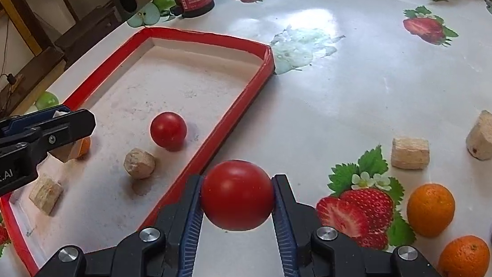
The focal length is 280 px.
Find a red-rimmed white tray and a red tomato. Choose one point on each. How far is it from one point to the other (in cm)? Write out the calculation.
Red-rimmed white tray: pixel (206, 78), depth ≈ 29.1 cm
Red tomato: pixel (236, 189), depth ≈ 9.8 cm
Gap in the image plane ≈ 7.0 cm
Depth gap = 29.1 - 9.8 = 19.3 cm
Total distance = sqrt(gap in the image plane^2 + depth gap^2) = sqrt(7.0^2 + 19.3^2) = 20.5 cm
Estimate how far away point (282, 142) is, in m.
0.219
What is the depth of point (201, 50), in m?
0.322
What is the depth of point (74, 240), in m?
0.195
